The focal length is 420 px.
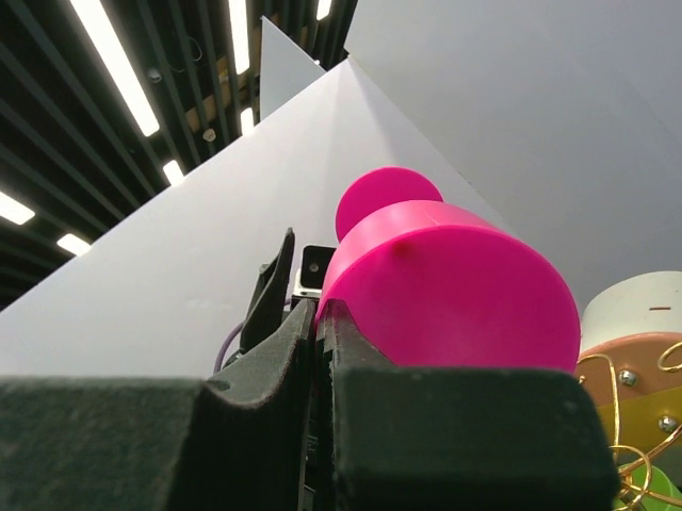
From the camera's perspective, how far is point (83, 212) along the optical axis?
9.444ft

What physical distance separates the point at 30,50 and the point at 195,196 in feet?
4.97

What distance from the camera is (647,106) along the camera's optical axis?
610 millimetres

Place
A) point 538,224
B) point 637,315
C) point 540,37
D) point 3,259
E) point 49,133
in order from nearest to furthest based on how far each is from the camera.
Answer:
point 637,315 < point 540,37 < point 538,224 < point 49,133 < point 3,259

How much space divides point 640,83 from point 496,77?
237 mm

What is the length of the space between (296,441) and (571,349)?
0.338 feet

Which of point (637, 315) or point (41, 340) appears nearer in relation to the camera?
point (637, 315)

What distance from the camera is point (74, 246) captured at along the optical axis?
10.387 feet

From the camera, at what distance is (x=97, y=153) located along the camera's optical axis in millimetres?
2571

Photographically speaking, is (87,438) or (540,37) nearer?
(87,438)

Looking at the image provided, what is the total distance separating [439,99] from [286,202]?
0.40 metres

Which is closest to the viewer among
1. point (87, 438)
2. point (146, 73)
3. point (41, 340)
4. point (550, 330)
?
point (87, 438)

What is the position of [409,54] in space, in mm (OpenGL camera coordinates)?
(144, 434, -883)

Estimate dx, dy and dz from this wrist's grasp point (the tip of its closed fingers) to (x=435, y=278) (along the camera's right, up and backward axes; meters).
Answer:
(0.044, 0.010, -0.010)

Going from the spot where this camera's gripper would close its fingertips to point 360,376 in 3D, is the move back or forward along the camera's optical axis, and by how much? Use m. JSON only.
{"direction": "back", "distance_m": 0.113}

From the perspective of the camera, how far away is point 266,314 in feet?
0.78

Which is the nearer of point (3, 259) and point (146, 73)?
point (146, 73)

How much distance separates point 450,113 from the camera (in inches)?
35.71

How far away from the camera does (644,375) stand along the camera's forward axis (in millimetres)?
509

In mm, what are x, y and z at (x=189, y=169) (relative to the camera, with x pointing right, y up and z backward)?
(-1289, 759, -3530)

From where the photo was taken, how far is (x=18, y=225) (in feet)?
8.26

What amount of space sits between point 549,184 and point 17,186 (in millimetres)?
2653

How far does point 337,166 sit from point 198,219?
330 millimetres

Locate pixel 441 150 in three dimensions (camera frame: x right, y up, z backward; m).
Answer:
(0.241, 0.262, -1.008)

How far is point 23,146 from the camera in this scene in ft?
6.97

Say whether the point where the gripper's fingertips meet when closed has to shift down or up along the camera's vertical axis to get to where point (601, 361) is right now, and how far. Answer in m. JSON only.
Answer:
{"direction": "down", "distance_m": 0.115}

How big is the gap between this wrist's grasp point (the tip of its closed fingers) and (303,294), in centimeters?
21.1
